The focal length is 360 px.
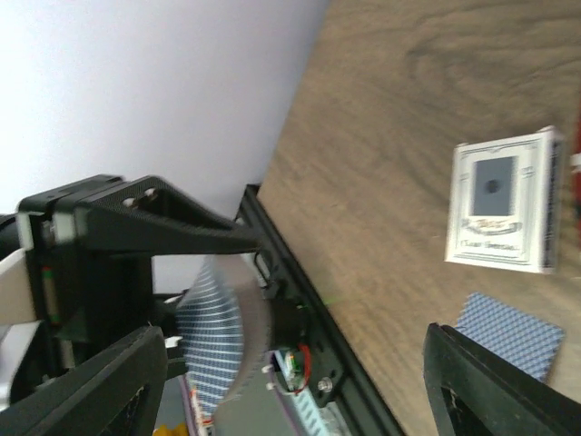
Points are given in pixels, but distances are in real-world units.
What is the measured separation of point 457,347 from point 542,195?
0.189 metres

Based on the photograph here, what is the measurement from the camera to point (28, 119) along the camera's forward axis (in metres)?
0.480

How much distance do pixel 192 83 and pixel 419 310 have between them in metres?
0.448

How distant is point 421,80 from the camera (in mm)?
335

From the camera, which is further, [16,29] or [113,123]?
[113,123]

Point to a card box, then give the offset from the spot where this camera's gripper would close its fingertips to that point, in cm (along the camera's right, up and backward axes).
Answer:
[504,200], offset (14.3, 4.6, -14.0)

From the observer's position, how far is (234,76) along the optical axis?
0.554 m

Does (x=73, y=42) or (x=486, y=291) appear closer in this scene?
(x=486, y=291)

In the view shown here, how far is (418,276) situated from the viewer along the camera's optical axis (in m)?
0.313

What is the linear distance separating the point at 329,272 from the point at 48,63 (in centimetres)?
44.9

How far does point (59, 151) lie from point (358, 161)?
43.4 centimetres

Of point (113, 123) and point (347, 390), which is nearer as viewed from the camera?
point (347, 390)

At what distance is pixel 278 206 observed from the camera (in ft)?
1.822

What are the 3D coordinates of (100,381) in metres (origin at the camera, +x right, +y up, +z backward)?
(-0.034, -0.030, -0.064)

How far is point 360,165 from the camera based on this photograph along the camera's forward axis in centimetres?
39.7

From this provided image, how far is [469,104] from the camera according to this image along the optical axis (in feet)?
0.943

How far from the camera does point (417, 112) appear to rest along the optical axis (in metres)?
0.335

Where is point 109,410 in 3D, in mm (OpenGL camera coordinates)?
(-34, -37, -67)
